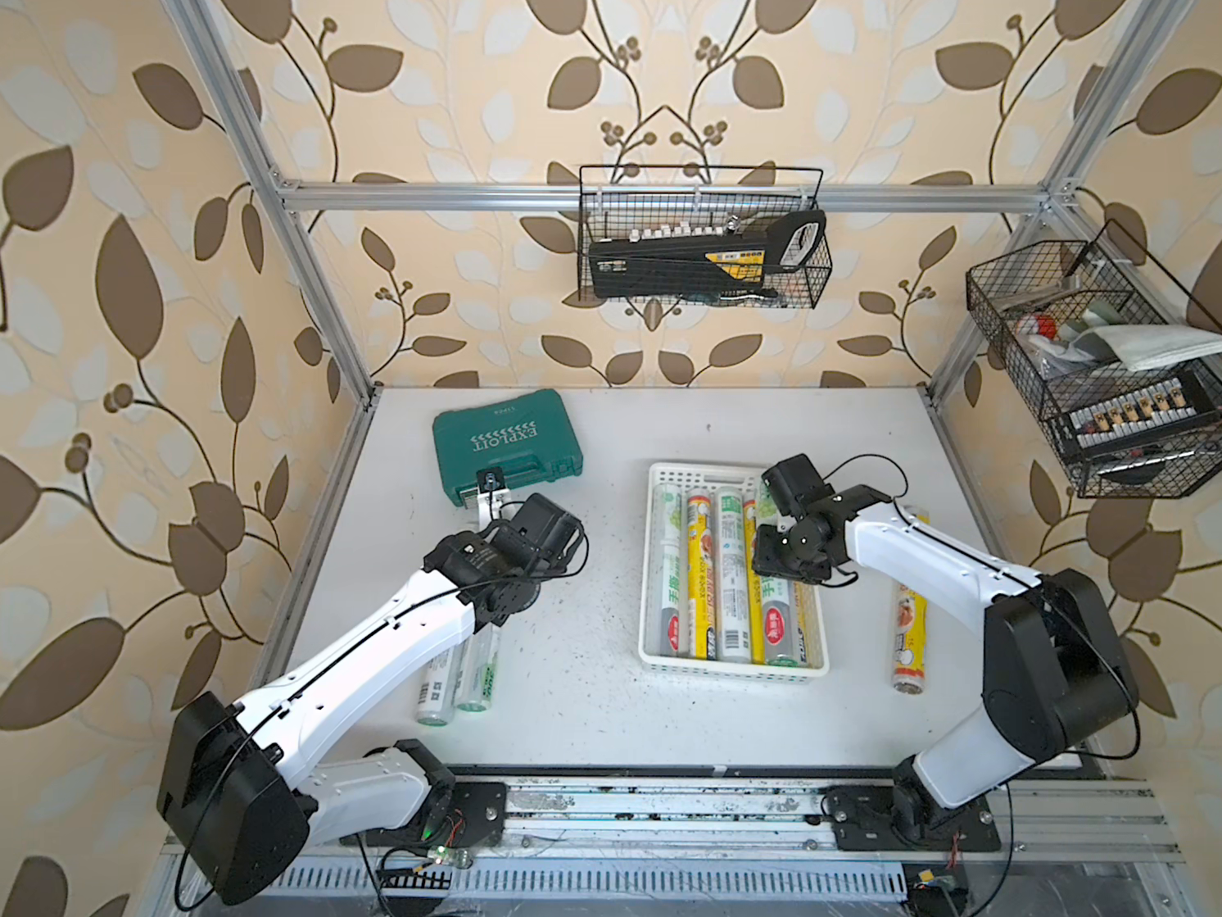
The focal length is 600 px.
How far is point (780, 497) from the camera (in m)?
0.756
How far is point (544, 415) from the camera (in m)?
1.139
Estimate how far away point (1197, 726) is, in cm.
71.4
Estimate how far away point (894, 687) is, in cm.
85.6
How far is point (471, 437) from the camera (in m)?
1.085
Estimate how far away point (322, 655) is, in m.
0.465
